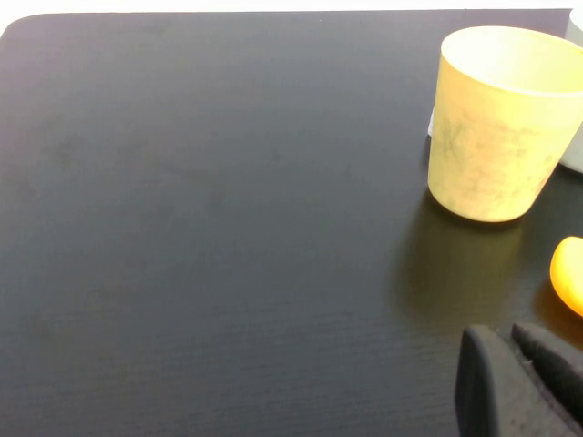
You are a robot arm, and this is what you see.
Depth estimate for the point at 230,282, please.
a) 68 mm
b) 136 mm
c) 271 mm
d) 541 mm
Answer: c
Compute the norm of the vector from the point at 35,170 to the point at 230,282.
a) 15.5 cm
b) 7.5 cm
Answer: a
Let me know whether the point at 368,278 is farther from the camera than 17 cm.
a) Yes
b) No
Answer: a
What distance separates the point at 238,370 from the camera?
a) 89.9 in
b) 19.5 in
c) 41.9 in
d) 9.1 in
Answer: d
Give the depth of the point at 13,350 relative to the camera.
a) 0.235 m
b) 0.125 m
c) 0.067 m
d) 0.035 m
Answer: a
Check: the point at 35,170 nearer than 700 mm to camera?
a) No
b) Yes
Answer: b
